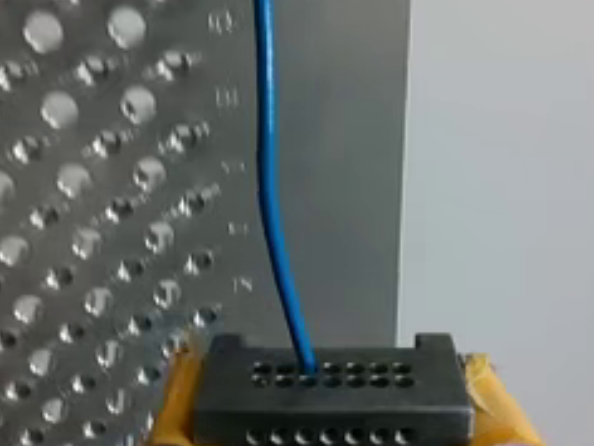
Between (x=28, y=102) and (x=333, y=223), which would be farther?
(x=333, y=223)

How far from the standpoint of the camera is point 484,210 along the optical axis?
758mm

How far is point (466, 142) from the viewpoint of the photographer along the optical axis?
71.9cm

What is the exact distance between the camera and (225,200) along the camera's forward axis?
0.714 ft

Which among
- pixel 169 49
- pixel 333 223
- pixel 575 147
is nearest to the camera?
pixel 169 49

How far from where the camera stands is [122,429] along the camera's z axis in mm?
251

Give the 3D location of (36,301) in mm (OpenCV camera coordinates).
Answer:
(-76, 23, 224)

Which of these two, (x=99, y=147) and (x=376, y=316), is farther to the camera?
(x=376, y=316)

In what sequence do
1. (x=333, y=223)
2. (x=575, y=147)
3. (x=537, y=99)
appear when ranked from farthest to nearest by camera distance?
(x=575, y=147) → (x=537, y=99) → (x=333, y=223)

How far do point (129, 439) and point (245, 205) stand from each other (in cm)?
9.5

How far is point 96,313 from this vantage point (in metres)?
0.229

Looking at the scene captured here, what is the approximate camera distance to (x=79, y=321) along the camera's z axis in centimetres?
23.0

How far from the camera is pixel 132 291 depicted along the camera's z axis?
0.745 feet

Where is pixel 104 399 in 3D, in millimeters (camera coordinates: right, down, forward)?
(-62, 57, 244)

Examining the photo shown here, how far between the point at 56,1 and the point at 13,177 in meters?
0.048

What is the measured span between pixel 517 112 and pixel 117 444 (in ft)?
1.831

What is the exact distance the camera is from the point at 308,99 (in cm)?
20.7

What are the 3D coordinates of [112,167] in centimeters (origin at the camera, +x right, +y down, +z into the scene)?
(-5.0, -1.5, 20.9)

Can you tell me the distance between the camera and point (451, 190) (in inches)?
29.09

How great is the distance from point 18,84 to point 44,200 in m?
0.032

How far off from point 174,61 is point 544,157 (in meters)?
0.634

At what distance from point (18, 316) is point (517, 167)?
602 mm

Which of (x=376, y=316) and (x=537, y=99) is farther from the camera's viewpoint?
(x=537, y=99)
